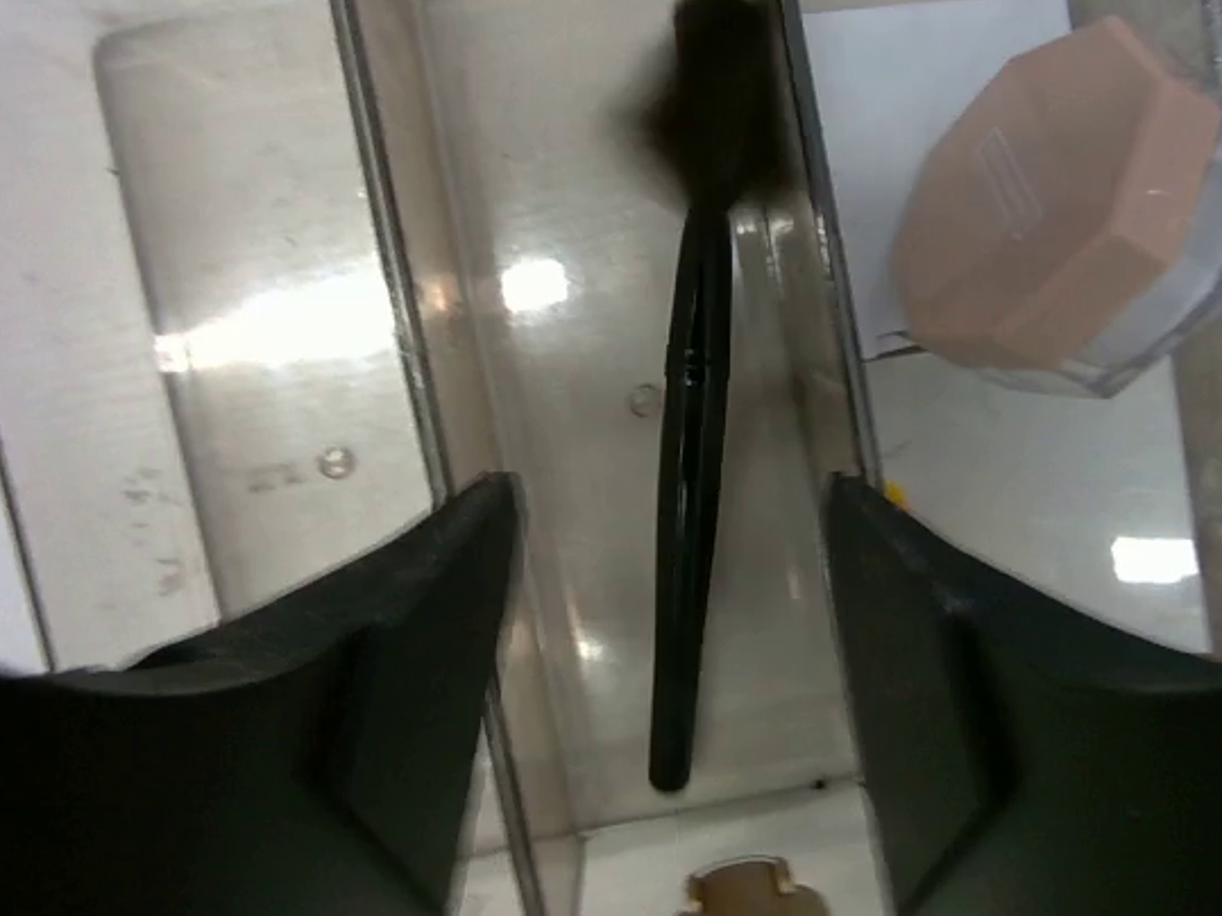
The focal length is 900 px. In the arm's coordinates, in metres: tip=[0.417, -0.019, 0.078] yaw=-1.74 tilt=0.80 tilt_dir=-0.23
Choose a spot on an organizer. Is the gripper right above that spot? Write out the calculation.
Organizer: pixel (388, 236)
Going straight down, the gripper lands at: (655, 437)
Offset right in the image: about -0.050 m
Offset up in the image: about 0.044 m
Image right, in the arm's axes = (cos(yaw), sin(yaw)) = (cos(-1.74), sin(-1.74)) = (-0.168, -0.986)
Image up, in the arm's axes = (-sin(yaw), cos(yaw)) = (0.986, -0.168)
Move = offset right * image right + offset up * image up = -0.050 * (-0.168, -0.986) + 0.044 * (0.986, -0.168) = (0.052, 0.042) m
Goal = tip + move = (0.417, -0.019) + (0.052, 0.042) = (0.469, 0.023) m
Length of the move = sqrt(0.052^2 + 0.042^2) = 0.067 m
Lined up (within 0.02 m)? 0.067 >= 0.02, so no
